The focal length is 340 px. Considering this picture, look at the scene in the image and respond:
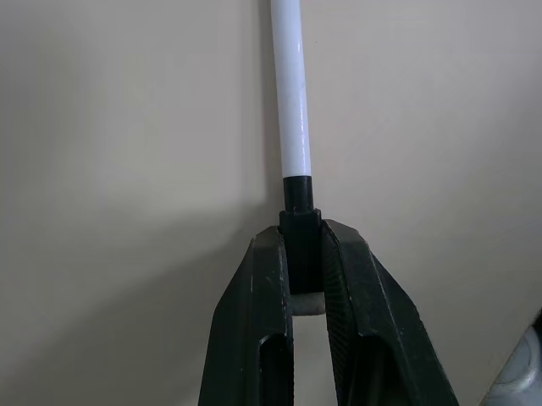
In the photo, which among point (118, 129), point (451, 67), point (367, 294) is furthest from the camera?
point (451, 67)

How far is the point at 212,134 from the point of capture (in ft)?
0.313

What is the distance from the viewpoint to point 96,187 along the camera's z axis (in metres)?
0.088

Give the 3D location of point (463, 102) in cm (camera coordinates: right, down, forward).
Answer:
(6.8, -3.7, 11.7)

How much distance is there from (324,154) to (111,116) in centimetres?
6.2

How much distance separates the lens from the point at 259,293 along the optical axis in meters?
0.066

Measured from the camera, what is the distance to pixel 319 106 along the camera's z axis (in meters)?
0.102

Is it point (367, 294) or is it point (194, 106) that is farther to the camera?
point (194, 106)

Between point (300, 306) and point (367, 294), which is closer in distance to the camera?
point (367, 294)

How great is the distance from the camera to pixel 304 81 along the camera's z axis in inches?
3.97

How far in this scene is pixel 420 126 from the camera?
11.2cm

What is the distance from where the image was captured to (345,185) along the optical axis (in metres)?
0.103

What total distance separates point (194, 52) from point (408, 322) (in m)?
0.089

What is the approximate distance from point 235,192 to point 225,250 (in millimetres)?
17

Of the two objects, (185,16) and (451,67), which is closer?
(185,16)

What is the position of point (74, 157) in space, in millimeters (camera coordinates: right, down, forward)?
(-52, -13, 87)

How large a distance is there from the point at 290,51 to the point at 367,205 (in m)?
0.053

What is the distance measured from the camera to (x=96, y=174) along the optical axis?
0.088 m

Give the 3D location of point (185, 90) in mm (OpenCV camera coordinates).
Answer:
(-25, -33, 95)

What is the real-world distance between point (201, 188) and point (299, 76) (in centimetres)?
4.5

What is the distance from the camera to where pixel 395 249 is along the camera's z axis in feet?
0.347

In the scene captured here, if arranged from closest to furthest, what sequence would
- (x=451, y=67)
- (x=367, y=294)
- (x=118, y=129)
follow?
(x=367, y=294) → (x=118, y=129) → (x=451, y=67)

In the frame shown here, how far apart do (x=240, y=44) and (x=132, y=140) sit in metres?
0.042
